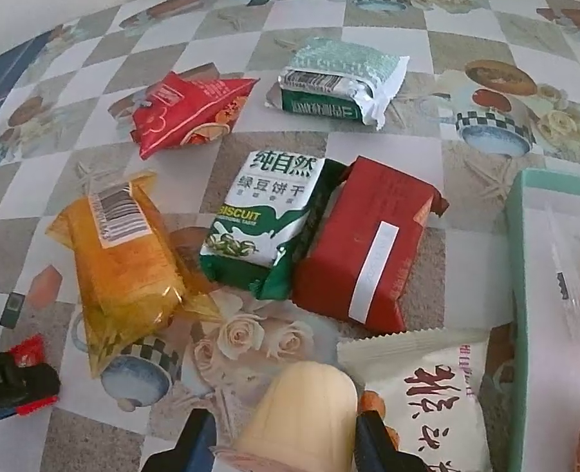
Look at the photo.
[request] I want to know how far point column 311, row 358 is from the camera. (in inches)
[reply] 6.7
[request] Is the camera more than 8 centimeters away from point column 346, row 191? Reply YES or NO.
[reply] YES
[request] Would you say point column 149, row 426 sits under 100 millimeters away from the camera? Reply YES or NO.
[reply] NO
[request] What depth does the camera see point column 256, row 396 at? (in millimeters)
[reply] 165
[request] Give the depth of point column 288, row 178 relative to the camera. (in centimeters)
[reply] 18.9
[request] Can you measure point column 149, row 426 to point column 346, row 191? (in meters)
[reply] 0.145
